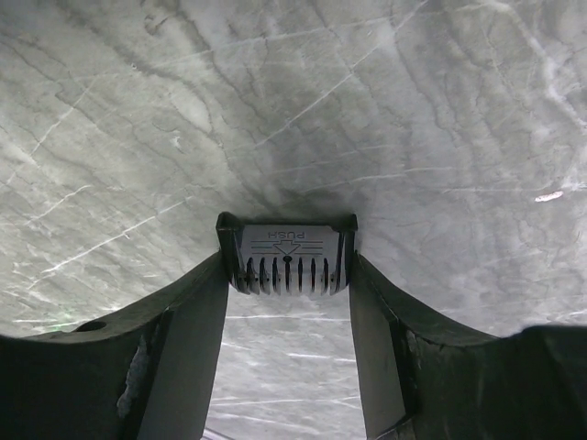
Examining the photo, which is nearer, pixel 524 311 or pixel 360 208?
pixel 360 208

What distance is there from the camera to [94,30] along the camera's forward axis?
8.8cm

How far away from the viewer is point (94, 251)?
0.149 m

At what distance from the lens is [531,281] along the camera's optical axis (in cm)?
16.0

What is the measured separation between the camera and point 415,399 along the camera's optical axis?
0.063 m

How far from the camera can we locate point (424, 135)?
4.25 inches

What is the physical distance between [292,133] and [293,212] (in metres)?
0.033

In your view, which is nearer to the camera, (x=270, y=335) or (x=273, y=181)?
(x=273, y=181)

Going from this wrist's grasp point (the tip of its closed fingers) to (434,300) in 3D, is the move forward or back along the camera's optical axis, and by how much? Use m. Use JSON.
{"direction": "forward", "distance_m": 0.021}

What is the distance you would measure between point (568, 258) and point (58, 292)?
0.751 feet

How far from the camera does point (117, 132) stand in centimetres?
10.9

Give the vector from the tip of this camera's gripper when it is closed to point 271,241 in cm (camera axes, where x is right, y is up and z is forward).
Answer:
(-0.5, 1.0, -1.7)

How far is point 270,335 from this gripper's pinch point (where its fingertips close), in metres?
0.067

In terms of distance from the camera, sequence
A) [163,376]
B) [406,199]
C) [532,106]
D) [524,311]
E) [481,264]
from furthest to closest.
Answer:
1. [524,311]
2. [481,264]
3. [406,199]
4. [532,106]
5. [163,376]

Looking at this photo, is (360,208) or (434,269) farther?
(434,269)

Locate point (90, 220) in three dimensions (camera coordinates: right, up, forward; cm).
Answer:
(-8.0, -0.1, 13.6)

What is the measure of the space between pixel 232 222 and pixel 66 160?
0.058 meters

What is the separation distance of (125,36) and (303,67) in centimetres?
4.5

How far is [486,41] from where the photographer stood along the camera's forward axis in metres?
0.089

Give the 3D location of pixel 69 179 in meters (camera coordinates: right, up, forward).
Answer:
(-0.079, 0.013, 0.122)

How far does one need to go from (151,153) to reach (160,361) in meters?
0.065

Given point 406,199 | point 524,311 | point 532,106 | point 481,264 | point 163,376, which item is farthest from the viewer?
point 524,311

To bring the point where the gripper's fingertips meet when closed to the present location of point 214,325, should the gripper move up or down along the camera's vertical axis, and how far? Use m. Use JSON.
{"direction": "down", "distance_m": 0.018}

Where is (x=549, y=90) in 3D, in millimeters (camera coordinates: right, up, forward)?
(68, 35, 98)

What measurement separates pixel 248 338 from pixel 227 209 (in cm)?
9.9

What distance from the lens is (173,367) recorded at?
86 mm

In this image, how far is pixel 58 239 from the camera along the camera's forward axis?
0.473 feet
